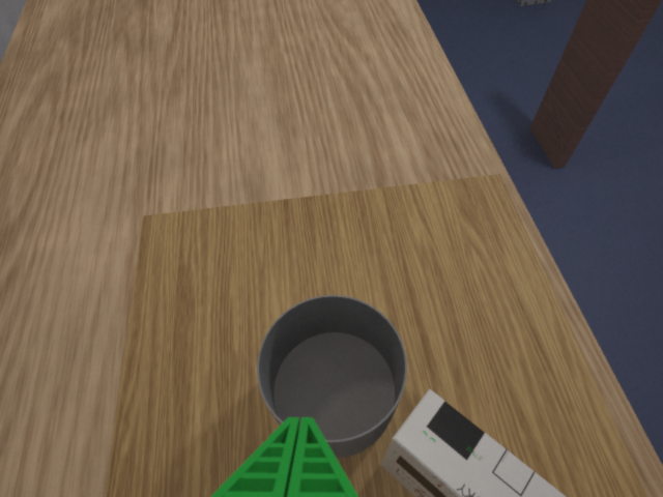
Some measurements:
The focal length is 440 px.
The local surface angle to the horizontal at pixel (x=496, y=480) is 0°.
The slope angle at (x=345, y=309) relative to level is 90°.
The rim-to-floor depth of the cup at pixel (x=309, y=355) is 2.1 inches.
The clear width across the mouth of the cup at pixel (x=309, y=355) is 3.1 inches.
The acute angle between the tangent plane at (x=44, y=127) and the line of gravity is 90°.
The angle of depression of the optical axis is 57°.
